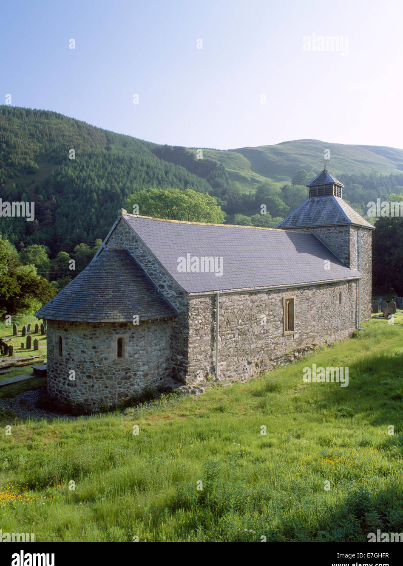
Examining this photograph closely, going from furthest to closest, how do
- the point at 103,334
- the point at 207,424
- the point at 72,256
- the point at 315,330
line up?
the point at 72,256, the point at 315,330, the point at 103,334, the point at 207,424

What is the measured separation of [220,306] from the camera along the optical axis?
13.9 m

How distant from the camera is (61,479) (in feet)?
22.6

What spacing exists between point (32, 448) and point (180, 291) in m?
6.65

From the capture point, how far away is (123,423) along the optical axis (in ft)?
33.3

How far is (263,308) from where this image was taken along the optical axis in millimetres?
15895

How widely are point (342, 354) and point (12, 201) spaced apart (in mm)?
76731

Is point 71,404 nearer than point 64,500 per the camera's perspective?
No

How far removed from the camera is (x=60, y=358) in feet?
40.7

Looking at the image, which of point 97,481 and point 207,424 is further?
point 207,424

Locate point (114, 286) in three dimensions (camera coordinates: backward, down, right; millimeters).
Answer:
(-12832, 123, -3128)

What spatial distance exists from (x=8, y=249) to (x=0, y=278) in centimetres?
1855

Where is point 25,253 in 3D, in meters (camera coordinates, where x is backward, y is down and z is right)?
(-54.27, -4.53, -26.83)

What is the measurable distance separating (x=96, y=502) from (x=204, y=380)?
7800mm

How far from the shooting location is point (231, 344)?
14.4 m

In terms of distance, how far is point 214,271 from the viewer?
1503 centimetres

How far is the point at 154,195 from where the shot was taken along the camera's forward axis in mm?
47073

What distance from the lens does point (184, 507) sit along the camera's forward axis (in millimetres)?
5554

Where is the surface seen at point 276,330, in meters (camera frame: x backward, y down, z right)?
(-16.67, 2.24, 3.50)

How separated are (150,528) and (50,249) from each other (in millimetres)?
67011

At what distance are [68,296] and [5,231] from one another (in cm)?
6381

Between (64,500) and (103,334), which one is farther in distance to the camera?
(103,334)

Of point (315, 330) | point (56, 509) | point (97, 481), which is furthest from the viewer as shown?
point (315, 330)
